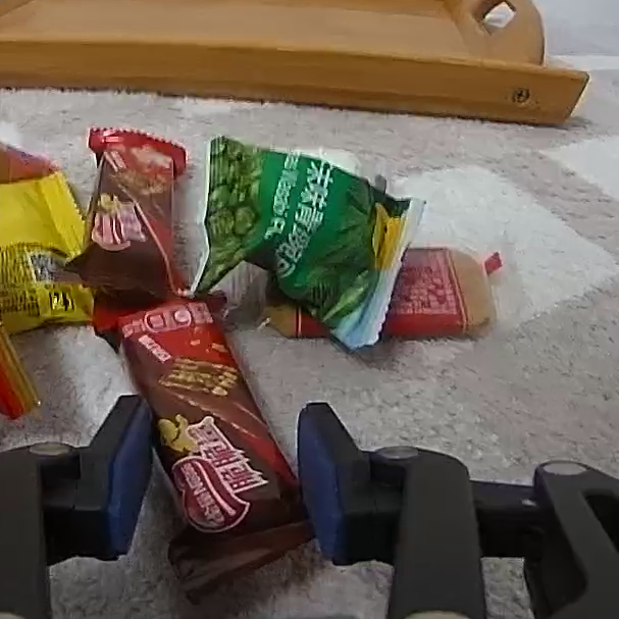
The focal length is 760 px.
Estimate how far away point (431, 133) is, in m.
0.319
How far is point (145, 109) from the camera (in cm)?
33.7
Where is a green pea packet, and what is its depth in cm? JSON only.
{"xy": [288, 213], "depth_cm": 19.2}
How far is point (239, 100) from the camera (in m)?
0.348
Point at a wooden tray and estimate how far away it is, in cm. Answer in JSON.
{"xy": [214, 52], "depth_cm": 33.7}
